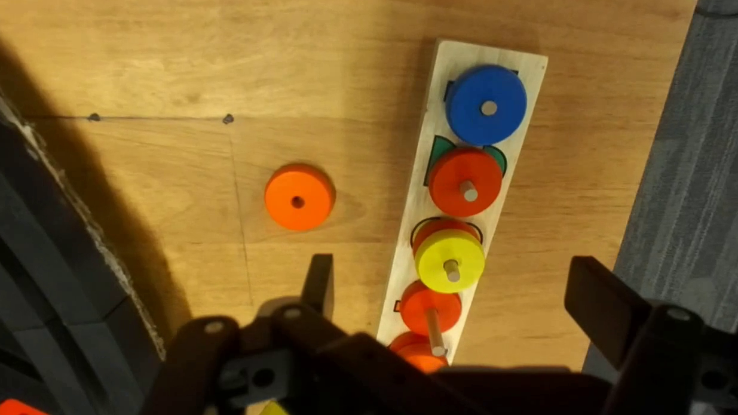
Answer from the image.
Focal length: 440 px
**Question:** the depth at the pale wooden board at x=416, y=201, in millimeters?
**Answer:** 243 mm

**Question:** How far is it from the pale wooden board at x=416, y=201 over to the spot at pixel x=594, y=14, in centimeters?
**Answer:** 12.6 cm

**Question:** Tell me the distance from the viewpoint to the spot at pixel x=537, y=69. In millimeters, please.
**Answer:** 213 mm

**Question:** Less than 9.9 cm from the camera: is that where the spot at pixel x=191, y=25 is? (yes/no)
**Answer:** No

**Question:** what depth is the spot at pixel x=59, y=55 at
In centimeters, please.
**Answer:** 21.4 cm

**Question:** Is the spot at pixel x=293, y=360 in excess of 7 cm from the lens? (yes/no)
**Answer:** Yes

